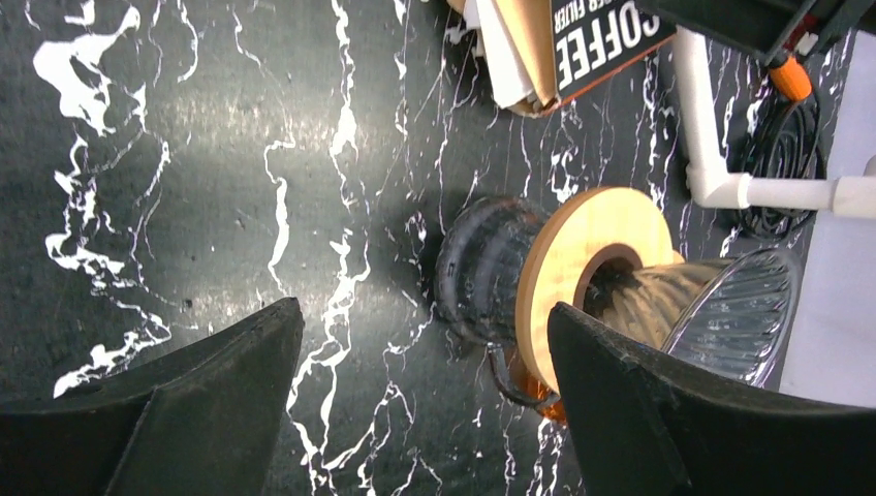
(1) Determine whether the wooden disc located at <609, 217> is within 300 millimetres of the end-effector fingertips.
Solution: yep
